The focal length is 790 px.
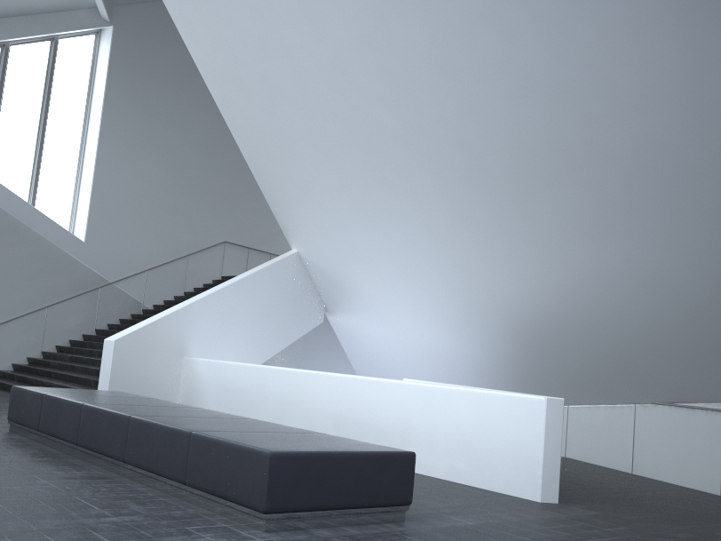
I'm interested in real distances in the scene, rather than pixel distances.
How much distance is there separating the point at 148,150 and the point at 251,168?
260 inches

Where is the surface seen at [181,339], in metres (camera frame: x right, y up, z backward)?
(-3.28, -1.27, -14.37)

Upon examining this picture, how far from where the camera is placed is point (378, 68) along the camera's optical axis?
10707mm

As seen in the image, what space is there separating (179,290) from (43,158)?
542 centimetres

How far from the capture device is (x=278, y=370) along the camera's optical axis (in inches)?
477

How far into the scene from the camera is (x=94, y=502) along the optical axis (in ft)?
19.8

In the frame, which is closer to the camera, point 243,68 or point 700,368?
point 700,368

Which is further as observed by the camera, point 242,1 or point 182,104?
point 182,104

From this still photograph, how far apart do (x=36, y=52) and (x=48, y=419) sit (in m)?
13.7

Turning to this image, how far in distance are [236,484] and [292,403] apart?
5.87m

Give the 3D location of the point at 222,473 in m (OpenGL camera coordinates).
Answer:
(-1.06, -1.55, -6.03)

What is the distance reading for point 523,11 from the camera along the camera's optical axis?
8160mm

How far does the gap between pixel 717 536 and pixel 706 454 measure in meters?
3.66

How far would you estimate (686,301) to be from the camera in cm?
961

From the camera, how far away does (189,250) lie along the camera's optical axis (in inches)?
917

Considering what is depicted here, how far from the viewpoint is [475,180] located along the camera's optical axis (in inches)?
432

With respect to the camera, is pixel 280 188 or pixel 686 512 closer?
pixel 686 512

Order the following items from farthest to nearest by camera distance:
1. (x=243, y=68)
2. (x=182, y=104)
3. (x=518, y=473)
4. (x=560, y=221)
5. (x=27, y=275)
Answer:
1. (x=182, y=104)
2. (x=27, y=275)
3. (x=243, y=68)
4. (x=560, y=221)
5. (x=518, y=473)

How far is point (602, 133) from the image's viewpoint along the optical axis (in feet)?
28.2

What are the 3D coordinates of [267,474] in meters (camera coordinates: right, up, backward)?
(-0.66, -1.45, -5.59)

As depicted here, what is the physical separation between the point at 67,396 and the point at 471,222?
618cm

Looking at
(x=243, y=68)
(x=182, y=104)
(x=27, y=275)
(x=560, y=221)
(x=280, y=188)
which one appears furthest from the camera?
(x=182, y=104)

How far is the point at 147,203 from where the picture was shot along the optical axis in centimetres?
2191
